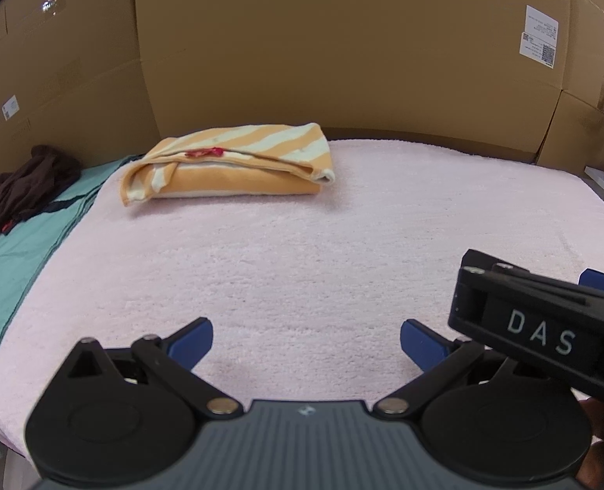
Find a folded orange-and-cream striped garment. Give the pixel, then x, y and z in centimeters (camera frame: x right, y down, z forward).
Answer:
(230,166), at (-7.1, -7.9, 27.8)

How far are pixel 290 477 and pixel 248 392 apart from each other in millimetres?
118

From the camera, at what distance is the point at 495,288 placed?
66 mm

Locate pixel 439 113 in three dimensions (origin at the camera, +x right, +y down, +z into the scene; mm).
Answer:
(201, -196, 364)

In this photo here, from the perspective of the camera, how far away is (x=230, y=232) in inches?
9.99

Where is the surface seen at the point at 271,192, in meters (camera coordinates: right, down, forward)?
(-0.030, -0.052, 0.286)

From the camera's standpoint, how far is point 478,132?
0.374 m

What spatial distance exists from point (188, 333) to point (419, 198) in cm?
25.8

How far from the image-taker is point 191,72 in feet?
1.117

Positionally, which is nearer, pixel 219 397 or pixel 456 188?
pixel 219 397

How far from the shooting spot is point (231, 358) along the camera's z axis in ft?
0.533

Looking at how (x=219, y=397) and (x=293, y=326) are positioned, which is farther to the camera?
(x=293, y=326)

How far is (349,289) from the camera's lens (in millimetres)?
199

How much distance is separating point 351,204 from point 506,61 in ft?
1.109

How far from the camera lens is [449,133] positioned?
1.260 ft

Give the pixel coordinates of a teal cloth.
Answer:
[23, 255]

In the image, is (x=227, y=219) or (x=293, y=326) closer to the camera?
(x=293, y=326)

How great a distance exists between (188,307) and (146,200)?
0.521 feet

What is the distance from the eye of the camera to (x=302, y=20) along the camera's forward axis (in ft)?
0.952
